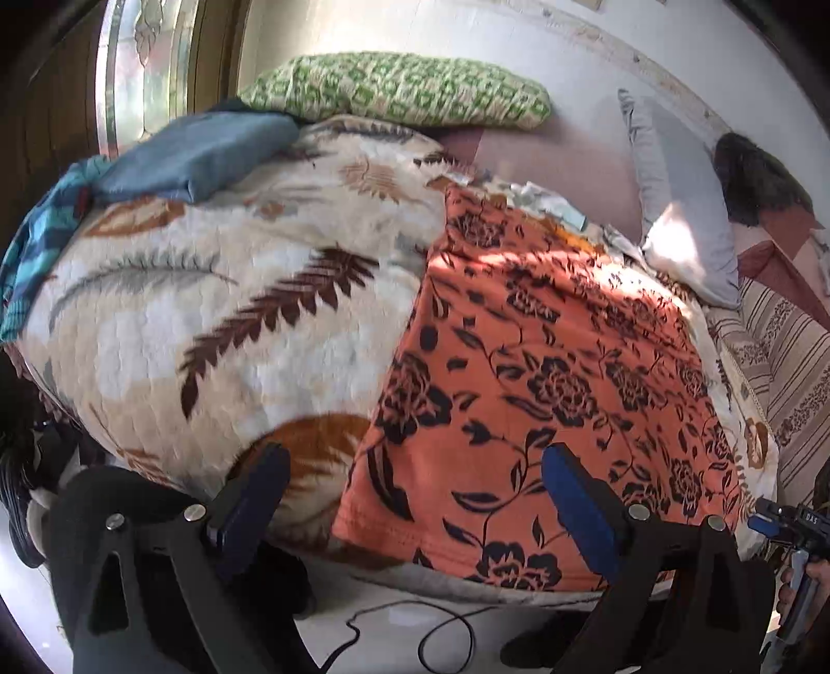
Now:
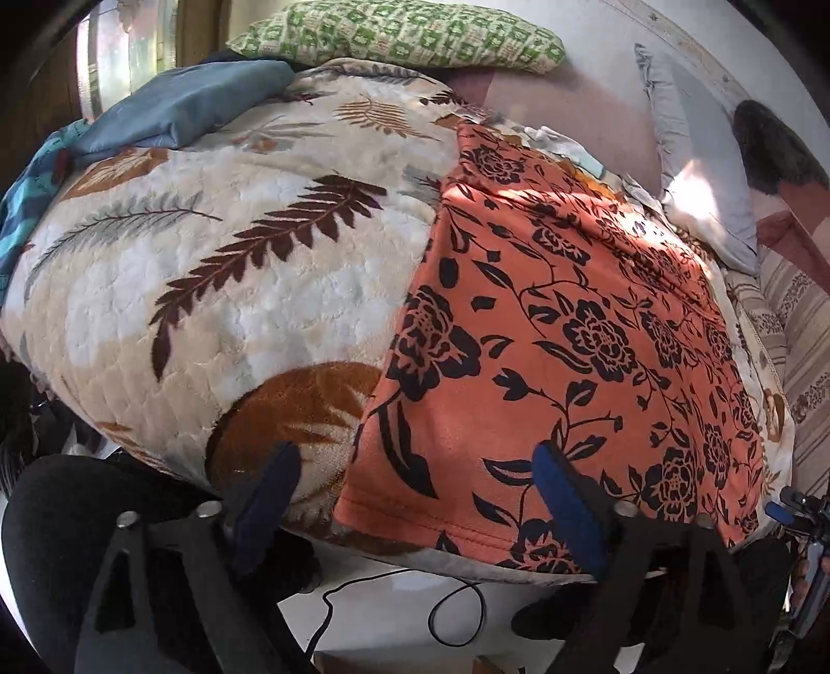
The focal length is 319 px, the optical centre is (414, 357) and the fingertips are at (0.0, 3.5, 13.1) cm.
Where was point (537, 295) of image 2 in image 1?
[506, 355]
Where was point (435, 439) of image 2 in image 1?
[413, 475]
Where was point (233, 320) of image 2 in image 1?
[251, 375]
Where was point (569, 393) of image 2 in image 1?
[529, 439]
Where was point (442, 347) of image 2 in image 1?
[420, 402]
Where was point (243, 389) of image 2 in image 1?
[260, 431]
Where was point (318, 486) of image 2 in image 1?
[319, 509]
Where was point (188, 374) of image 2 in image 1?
[214, 417]
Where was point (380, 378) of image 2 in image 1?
[369, 426]
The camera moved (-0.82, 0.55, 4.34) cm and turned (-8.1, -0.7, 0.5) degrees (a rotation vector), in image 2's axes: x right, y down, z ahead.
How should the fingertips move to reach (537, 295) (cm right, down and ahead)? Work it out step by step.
Match in image 1: (506, 355)
Lens distortion: too large to triangulate
Depth ≈ 21.7 cm
Right of the camera ≈ 9.0 cm
Down from the camera ≈ -4.5 cm
From the fingertips = (right, down, depth) - fingertips = (9.0, -4.5, 21.7) - (0.0, 3.5, 13.1) = (9.0, -8.0, 8.6) cm
Would the fingertips close on that exact spot? no
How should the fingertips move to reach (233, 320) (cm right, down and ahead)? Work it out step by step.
Match in image 1: (251, 375)
Lens distortion: too large to triangulate
Depth ≈ 15.5 cm
Right of the camera ≈ -10.0 cm
Down from the camera ≈ -2.0 cm
From the fingertips = (right, down, depth) - fingertips = (-10.0, -2.0, 15.5) - (0.0, 3.5, 13.1) = (-10.0, -5.5, 2.4) cm
Would the fingertips close on that exact spot? no
